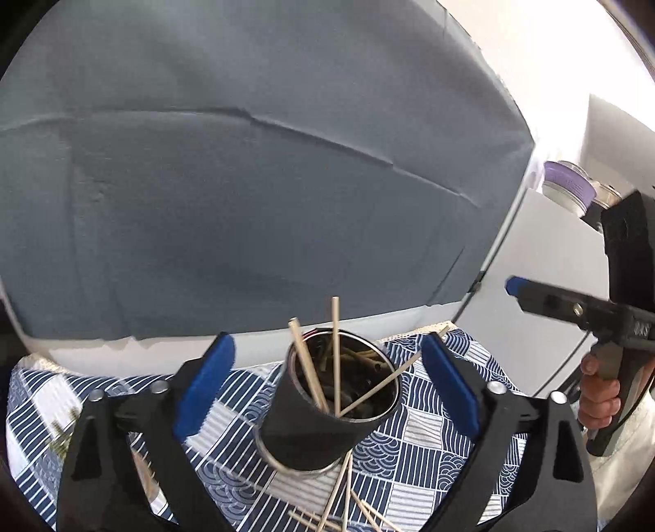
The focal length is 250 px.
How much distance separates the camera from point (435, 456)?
0.920 ft

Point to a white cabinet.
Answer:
(545, 278)

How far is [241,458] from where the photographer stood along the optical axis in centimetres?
21.8

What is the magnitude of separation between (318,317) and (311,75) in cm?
38.0

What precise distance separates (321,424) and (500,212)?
2.450ft

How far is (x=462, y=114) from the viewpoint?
0.335 meters

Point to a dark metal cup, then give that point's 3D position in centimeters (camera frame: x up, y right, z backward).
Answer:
(311,434), at (-13.4, -1.2, -17.0)

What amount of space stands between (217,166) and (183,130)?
54 mm

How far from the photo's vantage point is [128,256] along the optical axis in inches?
8.73

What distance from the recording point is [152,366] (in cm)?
31.5

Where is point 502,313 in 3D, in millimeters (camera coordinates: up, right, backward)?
(-164, 621, -726)

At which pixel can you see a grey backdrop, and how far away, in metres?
[246,205], 0.267 metres

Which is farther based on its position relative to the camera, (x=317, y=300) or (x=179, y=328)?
(x=317, y=300)

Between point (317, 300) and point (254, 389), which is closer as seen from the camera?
point (254, 389)

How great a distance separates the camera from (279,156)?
0.826 ft

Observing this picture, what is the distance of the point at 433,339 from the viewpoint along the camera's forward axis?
0.352 feet

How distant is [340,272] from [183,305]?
0.246 metres

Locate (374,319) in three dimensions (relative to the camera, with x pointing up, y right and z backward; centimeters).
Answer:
(-11.7, 10.7, -55.1)

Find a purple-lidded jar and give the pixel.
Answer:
(567, 184)

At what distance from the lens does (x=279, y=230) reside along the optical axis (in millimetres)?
307

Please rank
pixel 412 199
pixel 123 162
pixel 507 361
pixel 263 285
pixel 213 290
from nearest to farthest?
pixel 123 162, pixel 213 290, pixel 263 285, pixel 412 199, pixel 507 361
